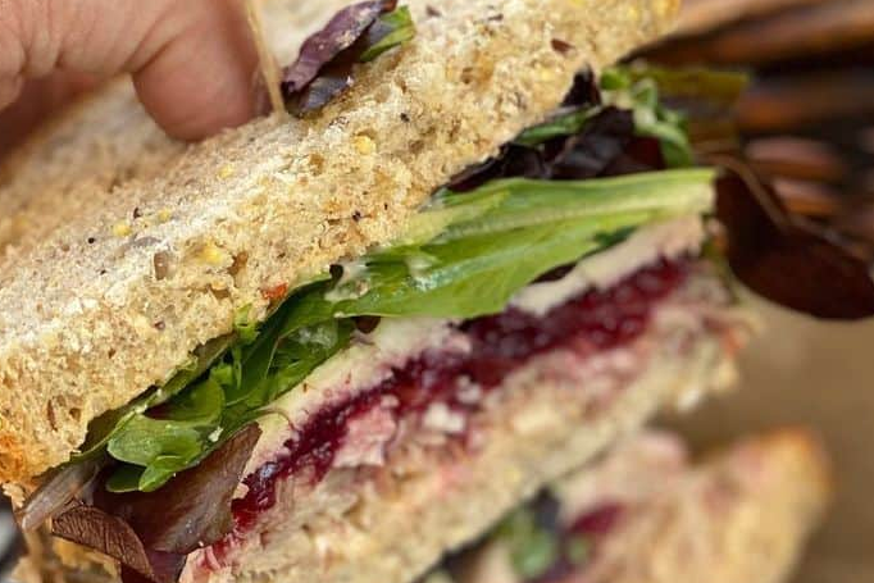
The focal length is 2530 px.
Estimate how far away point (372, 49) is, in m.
0.338
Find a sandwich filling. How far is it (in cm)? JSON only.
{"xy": [427, 324], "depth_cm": 35.5}
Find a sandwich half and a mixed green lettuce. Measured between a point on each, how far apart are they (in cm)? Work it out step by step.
Sandwich half: pixel (319, 332), depth ≈ 33.9 cm
Mixed green lettuce: pixel (385, 285), depth ≈ 34.2 cm
Difference in the image plane ≈ 1.1 cm
Depth difference = 34.2 - 33.9 = 0.3 cm
Total distance = sqrt(difference in the image plane^2 + depth difference^2) = sqrt(1.1^2 + 0.3^2) = 1.1 cm
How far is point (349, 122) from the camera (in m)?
0.331
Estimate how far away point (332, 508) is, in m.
0.355
